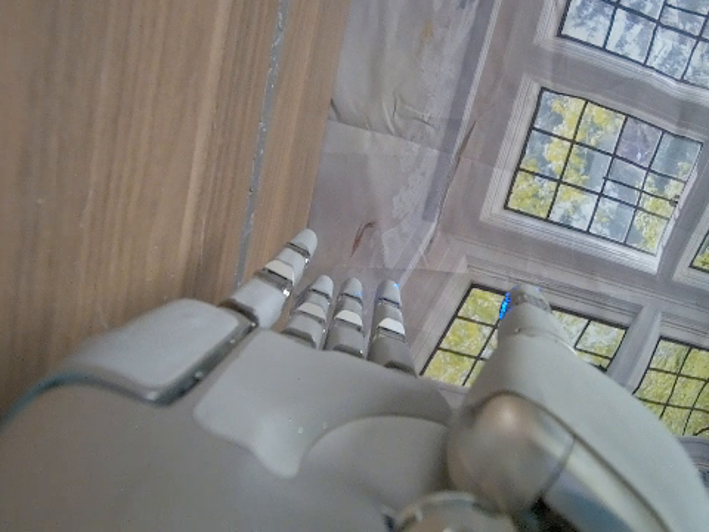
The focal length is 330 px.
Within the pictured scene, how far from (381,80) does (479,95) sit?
0.464 feet

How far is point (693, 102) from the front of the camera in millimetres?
468

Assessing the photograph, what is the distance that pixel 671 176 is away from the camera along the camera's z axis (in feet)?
1.59

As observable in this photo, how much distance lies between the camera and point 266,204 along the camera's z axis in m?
0.29

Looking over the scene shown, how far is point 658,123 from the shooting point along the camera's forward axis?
0.47 meters

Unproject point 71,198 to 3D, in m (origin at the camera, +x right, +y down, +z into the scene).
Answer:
(-0.086, -0.019, 0.105)

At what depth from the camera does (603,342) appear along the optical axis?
51.7 cm

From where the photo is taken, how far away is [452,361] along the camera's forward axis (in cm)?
52.4

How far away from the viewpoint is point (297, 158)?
368 millimetres

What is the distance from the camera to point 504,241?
1.628 ft

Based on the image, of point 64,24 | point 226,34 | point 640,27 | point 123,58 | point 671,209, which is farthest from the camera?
point 671,209

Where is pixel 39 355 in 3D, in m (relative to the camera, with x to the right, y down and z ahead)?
(-0.097, 0.026, 0.105)

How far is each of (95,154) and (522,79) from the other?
0.52 metres

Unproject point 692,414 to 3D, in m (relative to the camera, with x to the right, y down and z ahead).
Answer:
(0.619, 0.252, 0.564)

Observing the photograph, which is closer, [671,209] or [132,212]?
[132,212]

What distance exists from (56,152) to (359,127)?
1.433 feet

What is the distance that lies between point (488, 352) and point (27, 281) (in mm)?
544

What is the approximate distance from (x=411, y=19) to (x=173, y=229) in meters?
0.46

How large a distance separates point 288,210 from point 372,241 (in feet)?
0.53

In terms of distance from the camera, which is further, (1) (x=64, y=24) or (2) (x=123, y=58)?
(2) (x=123, y=58)

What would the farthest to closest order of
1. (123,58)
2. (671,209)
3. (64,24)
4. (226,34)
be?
(671,209)
(226,34)
(123,58)
(64,24)

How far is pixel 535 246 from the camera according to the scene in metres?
0.50
